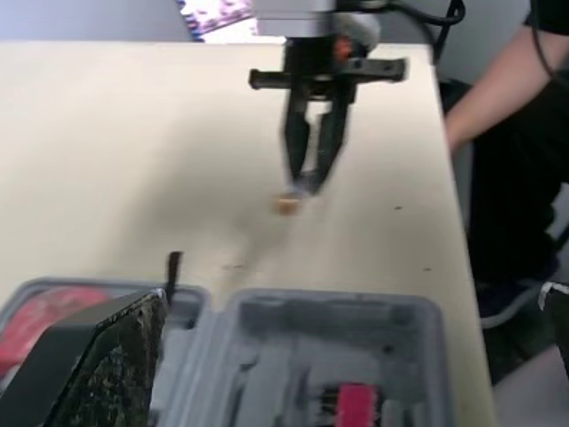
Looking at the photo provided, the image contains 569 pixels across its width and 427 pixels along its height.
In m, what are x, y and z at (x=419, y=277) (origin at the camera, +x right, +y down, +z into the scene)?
(0.085, 0.040, 0.346)

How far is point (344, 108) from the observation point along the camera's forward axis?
13.90 inches

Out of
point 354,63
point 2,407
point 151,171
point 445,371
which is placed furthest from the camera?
point 151,171

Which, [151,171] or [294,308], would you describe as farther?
[151,171]

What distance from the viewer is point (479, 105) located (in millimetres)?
850

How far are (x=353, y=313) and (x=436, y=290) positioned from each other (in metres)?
0.064

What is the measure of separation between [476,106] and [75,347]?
863 millimetres

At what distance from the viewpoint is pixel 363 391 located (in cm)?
25.0

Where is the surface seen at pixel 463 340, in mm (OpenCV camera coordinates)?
(99, 70, 301)

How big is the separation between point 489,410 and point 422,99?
0.360m

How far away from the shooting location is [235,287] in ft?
1.131

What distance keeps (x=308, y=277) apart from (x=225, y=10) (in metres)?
0.731

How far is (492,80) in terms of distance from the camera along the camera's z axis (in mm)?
844

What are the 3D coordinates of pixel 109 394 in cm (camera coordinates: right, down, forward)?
(-2.3, 2.4, 7.5)

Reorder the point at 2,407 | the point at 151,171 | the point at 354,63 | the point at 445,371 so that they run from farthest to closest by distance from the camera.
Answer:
the point at 151,171 → the point at 354,63 → the point at 445,371 → the point at 2,407

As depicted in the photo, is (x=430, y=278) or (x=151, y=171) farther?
(x=151, y=171)

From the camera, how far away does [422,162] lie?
0.458 m

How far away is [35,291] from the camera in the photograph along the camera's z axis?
0.328 m

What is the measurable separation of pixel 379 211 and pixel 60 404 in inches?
14.04

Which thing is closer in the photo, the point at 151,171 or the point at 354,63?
the point at 354,63

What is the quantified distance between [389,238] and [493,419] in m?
0.148

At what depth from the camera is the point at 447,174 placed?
17.43 inches

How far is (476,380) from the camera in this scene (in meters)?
0.279
